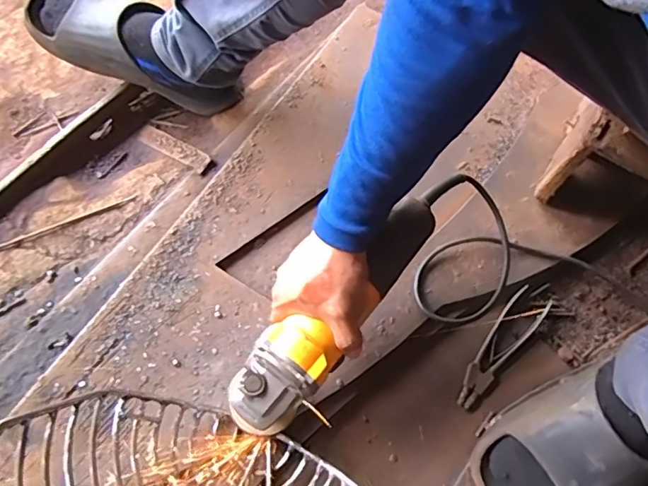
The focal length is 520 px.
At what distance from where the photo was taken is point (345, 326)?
1.463 ft

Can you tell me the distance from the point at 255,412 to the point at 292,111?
0.389 m

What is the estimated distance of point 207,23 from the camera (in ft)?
1.822

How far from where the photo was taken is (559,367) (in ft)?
1.879

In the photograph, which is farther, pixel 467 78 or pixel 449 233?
pixel 449 233

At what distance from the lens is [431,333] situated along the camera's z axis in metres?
0.575

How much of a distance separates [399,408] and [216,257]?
0.263 meters

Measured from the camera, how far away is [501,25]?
341mm

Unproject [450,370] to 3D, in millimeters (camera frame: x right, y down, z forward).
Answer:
(141, 142, 573)

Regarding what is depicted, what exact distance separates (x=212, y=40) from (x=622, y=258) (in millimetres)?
558

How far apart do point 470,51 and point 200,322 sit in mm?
379

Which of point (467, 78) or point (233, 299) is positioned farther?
point (233, 299)

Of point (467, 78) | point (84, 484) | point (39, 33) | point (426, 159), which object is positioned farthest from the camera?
point (39, 33)

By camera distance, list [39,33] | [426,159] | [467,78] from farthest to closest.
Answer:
[39,33]
[426,159]
[467,78]

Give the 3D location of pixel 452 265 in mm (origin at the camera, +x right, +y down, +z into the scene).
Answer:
(151, 27, 607)

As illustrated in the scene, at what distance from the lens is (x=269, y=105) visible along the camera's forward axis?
0.695 m

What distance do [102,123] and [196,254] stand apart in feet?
0.823

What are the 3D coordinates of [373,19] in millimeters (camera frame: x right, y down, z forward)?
(72, -321, 739)

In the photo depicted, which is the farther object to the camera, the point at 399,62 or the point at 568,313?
the point at 568,313

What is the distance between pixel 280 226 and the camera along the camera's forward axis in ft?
2.031

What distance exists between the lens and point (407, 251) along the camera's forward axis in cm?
51.2

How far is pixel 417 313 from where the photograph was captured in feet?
1.887

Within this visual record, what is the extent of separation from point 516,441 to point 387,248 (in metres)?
0.225
